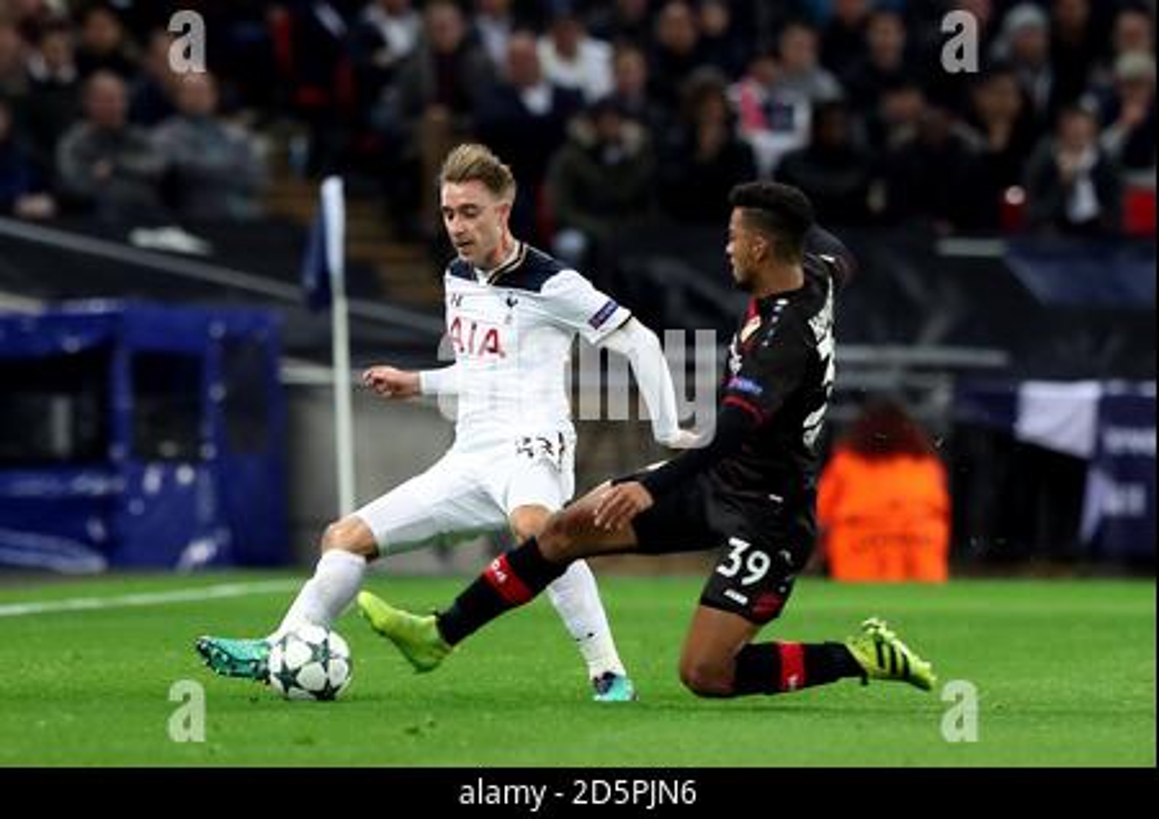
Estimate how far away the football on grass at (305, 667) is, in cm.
1264.1
